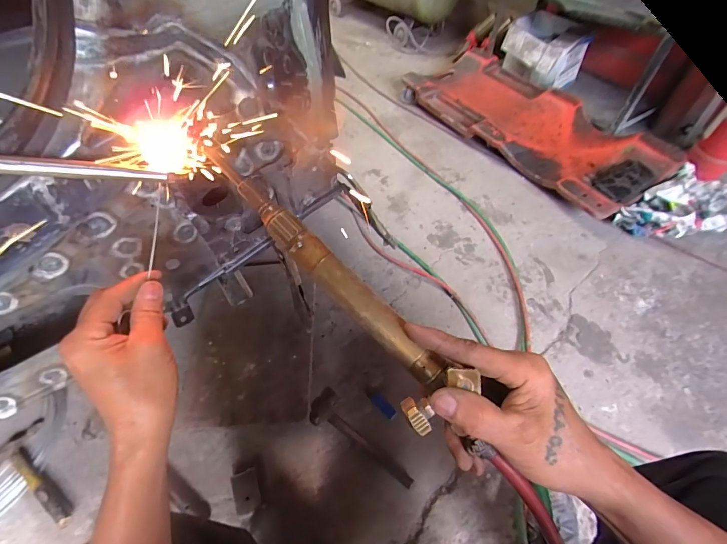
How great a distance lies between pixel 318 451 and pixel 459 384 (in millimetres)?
637

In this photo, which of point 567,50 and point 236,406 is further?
point 567,50

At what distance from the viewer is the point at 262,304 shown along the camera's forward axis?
92.0 centimetres

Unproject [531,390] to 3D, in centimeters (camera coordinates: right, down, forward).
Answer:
(11.2, 8.0, 25.0)

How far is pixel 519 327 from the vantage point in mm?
959

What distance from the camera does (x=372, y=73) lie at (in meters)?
1.82

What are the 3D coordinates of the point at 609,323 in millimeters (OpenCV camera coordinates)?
(639, 133, 968)

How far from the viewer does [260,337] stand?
2.916ft

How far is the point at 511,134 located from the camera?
4.344 feet

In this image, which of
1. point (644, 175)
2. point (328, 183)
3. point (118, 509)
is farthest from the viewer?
point (644, 175)

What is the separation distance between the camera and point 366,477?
767mm

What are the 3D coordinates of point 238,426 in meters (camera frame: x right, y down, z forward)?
(-0.269, 0.333, 0.802)

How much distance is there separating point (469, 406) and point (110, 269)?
17.80 inches

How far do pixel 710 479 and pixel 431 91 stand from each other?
4.867 ft

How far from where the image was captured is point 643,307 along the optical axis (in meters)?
1.00

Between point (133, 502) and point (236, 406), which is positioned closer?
point (133, 502)

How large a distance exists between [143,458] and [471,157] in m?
1.35

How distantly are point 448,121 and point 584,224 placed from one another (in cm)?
62.8

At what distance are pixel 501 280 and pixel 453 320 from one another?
0.650 feet

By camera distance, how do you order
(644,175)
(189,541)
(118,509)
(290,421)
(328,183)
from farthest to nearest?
(644,175), (290,421), (328,183), (189,541), (118,509)

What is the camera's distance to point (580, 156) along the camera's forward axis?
1.25 metres

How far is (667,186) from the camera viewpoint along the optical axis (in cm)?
115.3
